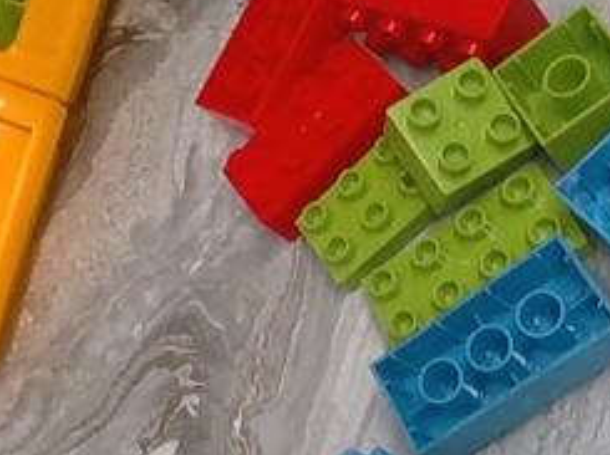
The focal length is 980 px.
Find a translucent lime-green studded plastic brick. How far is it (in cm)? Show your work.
Pixel: (456, 133)
Edges: (428, 86), (489, 183)
Span in pixels = sqrt((489 - 428)^2 + (183 - 86)^2) = 115 px
True span: about 3.3 cm
Distance = focal length * true span / span in pixels = 980 * 3.3 / 115 = 28.1 cm
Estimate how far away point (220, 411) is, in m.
0.34
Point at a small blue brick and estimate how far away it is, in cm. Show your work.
Pixel: (541, 329)
Edges: (401, 422), (599, 290)
Span in pixels = sqrt((599 - 401)^2 + (422 - 290)^2) = 238 px
True span: about 6.3 cm
Distance = focal length * true span / span in pixels = 980 * 6.3 / 238 = 25.9 cm
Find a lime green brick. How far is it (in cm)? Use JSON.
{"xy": [573, 83], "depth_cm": 27.8}
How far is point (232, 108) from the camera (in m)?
0.35
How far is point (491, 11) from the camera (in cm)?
28.1
